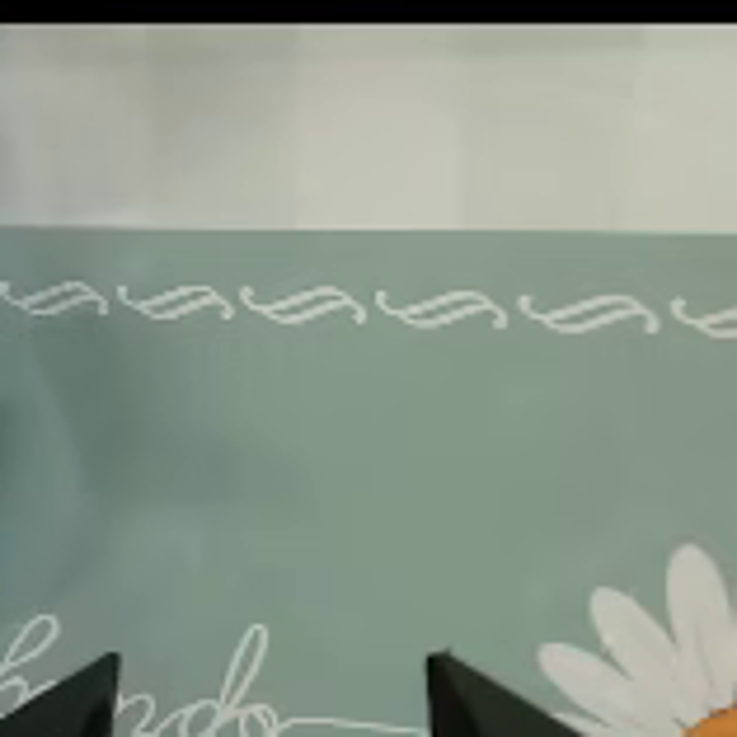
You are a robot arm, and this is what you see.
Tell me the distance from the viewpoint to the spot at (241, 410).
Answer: 29.9 cm
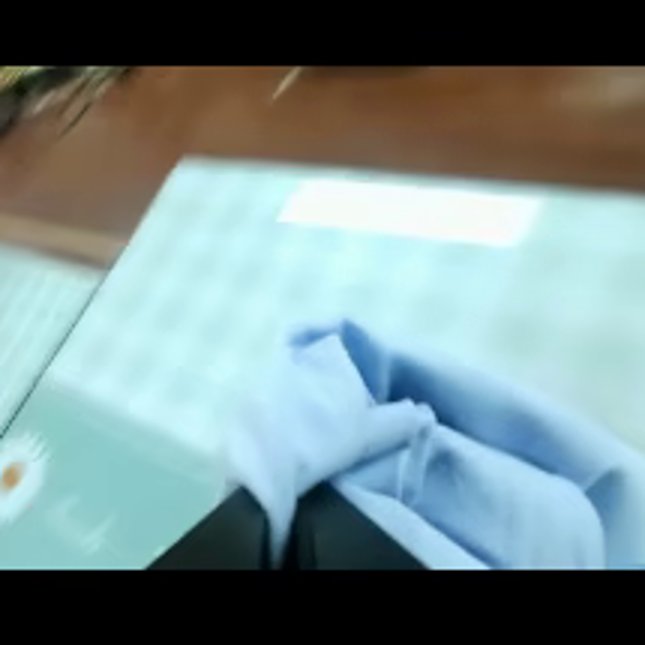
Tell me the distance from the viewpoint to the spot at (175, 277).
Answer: 79.7 cm
